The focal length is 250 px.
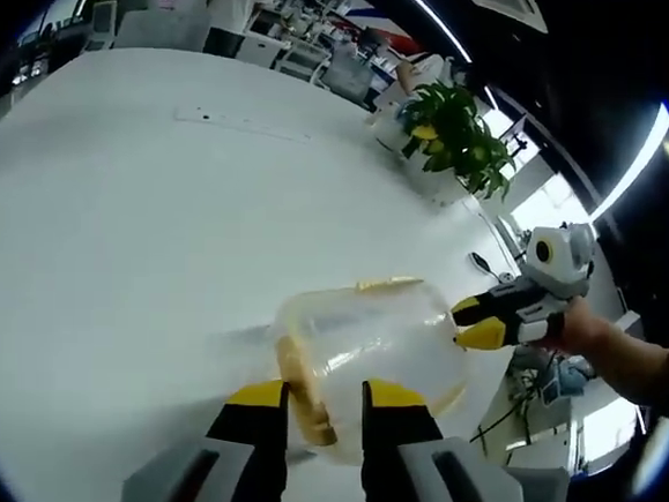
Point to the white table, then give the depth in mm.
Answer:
(135,238), 158 mm

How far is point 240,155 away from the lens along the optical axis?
30.4cm

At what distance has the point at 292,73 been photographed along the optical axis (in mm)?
2265

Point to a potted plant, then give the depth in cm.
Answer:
(453,128), 52.2 cm

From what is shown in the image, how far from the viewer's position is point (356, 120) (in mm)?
800

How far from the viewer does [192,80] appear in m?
0.38

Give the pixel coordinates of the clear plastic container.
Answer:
[372,347]

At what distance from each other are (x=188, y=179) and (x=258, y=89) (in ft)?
1.46

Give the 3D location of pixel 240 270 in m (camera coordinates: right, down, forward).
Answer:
(-0.083, 0.017, 0.205)

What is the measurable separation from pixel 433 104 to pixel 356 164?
0.30 m

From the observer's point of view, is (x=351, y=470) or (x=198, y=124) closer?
(x=351, y=470)

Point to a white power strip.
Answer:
[239,125]

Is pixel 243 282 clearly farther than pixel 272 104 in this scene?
No

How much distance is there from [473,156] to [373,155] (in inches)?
10.62

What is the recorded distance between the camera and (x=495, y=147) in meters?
0.49

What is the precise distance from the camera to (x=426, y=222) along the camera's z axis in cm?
55.2

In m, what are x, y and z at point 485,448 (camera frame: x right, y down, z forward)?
(1.347, 1.667, 1.278)

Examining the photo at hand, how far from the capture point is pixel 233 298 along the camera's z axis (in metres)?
0.19

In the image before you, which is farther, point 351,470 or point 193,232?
point 193,232

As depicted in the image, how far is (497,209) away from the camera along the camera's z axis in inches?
175.11

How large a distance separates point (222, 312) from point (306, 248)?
0.12 m

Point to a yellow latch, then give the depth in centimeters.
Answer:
(306, 390), 10.1 centimeters
